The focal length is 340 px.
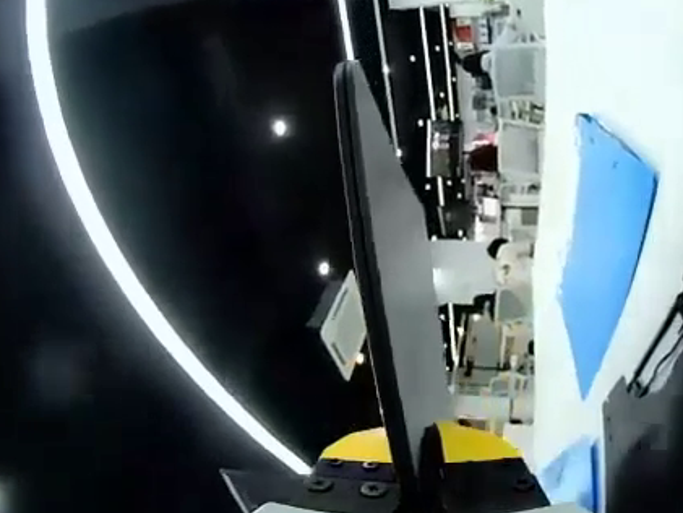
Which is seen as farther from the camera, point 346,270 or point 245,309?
point 346,270

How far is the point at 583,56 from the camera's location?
1.127 ft

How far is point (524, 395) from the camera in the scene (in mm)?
4308

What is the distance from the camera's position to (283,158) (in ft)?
10.663

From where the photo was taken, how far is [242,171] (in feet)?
9.254

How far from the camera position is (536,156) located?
2139mm

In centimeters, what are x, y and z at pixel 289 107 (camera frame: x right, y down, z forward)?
(-58.0, -148.8, 323.7)

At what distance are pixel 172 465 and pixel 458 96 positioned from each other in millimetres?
6848

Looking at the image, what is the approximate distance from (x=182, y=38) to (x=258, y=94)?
982 millimetres

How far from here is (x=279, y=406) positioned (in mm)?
3200

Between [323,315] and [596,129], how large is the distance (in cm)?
337.5

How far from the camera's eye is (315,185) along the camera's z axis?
146.16 inches

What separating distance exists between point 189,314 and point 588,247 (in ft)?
8.311

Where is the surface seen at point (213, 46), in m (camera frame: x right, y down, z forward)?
(-1.141, -1.684, 2.293)

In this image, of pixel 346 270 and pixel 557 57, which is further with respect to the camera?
pixel 346 270

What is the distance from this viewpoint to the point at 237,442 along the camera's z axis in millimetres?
2613

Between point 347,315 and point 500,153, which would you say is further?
point 347,315

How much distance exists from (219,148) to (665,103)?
2824 millimetres

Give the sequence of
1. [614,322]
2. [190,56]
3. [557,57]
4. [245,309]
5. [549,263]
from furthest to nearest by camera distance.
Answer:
[245,309] > [190,56] > [549,263] > [557,57] > [614,322]

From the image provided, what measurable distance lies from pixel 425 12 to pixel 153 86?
5.412 meters

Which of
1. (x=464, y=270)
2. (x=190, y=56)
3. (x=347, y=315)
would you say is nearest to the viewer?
(x=190, y=56)

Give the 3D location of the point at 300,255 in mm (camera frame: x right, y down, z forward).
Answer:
(-423, -10, 3563)

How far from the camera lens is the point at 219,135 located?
255.6cm
